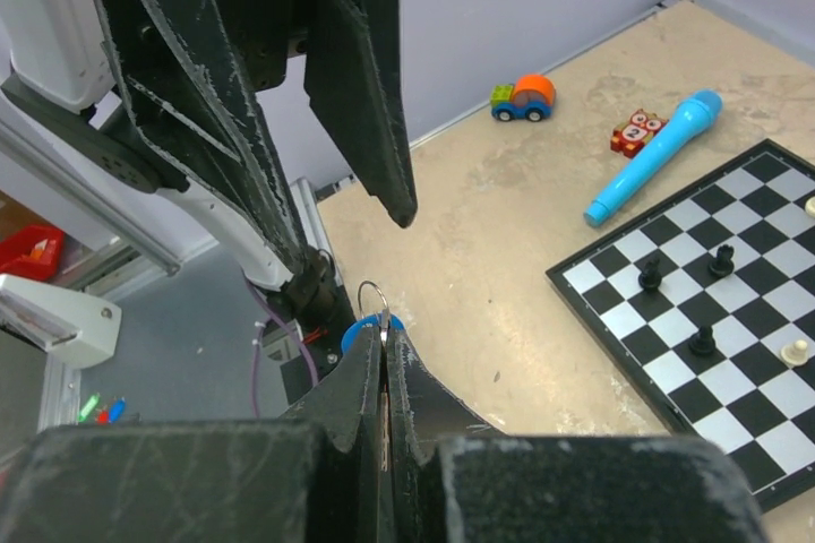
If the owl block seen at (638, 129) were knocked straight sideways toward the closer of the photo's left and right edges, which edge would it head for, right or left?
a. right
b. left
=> a. right
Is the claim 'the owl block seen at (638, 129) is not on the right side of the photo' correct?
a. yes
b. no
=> b. no
